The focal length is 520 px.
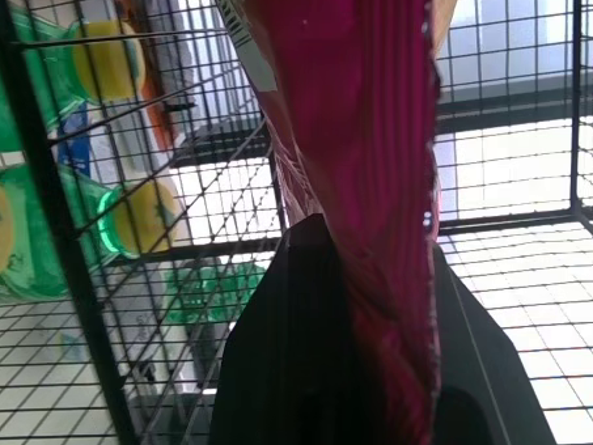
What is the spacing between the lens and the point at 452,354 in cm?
6.7

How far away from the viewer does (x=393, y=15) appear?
0.05 meters

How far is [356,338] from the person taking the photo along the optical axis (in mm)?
65

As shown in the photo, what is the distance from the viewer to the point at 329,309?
6.9cm

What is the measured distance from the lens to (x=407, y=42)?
0.05 m

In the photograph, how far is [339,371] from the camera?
6.4 cm

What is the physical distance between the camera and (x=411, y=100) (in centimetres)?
5.3

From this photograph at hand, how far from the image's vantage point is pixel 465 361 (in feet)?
0.22
